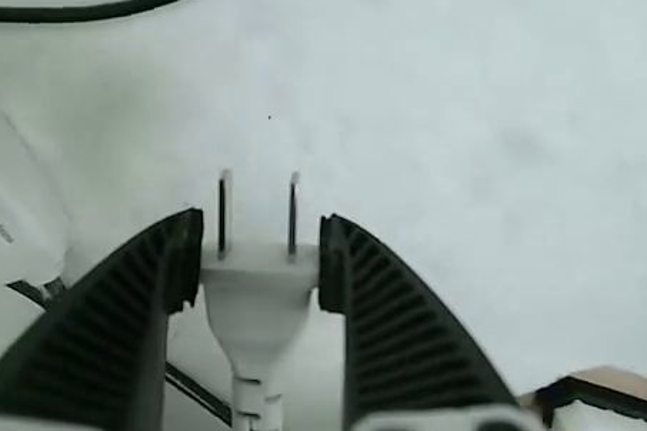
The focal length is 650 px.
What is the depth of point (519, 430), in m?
0.077
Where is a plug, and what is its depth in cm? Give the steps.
Location: (257, 283)
Endpoints: (207, 308), (307, 313)
Size in the image = √((307 - 207)² + (313 - 308)²) = 100 px
Actual size ≈ 2.0 cm
Distance from the camera = focal length × actual size / size in the image = 650 × 2.0 / 100 = 13.0 cm
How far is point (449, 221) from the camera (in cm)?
20.1
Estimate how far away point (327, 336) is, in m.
0.229
